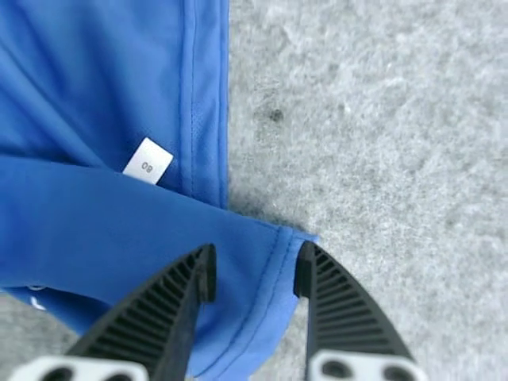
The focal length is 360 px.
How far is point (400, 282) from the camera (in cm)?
15.5
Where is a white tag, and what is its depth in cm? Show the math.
Position in the image: (148, 161)
Edge pixels: (133, 154), (163, 173)
Apparent size = √((163 − 133)² + (173 − 154)²) = 36 px
Actual size ≈ 1.6 cm
Distance = focal length × actual size ÷ apparent size = 360 × 1.6 ÷ 36 = 16.0 cm
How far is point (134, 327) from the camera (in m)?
0.089
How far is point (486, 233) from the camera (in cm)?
15.5
